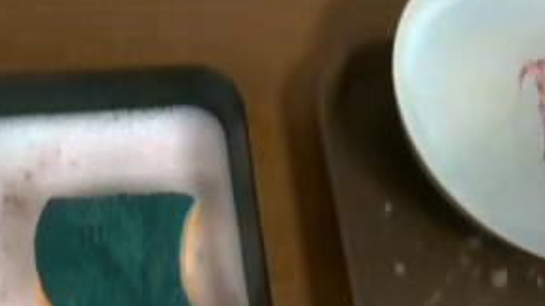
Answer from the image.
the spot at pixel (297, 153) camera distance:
13in
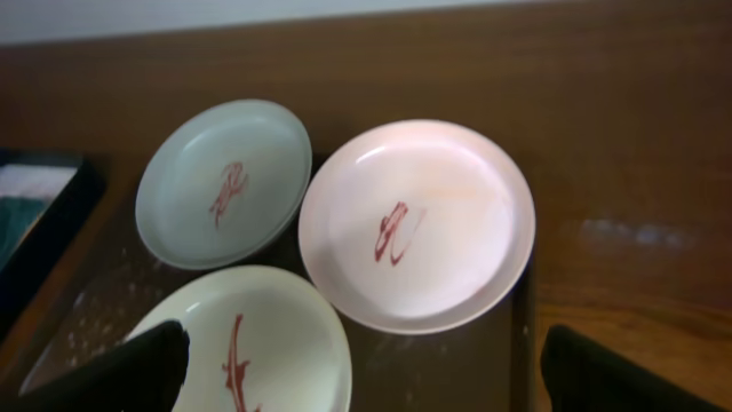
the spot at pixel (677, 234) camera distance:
11in
